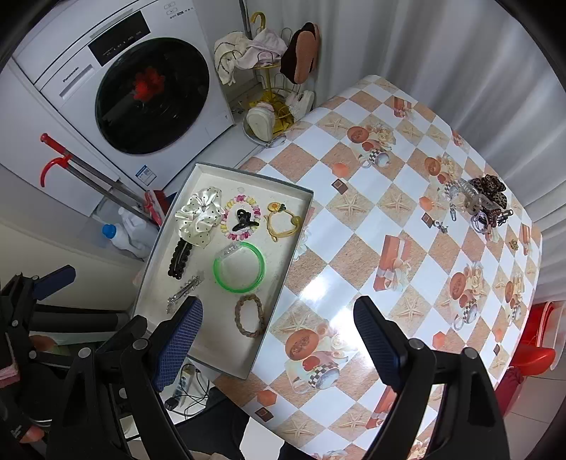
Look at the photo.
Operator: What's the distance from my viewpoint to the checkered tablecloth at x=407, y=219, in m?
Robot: ~0.327 metres
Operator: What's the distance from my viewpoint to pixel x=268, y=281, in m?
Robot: ~0.312 metres
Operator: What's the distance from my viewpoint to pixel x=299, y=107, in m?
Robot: ~0.852 metres
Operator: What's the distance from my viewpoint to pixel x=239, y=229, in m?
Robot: ~0.332 metres
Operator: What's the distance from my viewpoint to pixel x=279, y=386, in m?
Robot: ~0.274 metres
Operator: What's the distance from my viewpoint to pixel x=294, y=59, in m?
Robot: ~0.567 metres
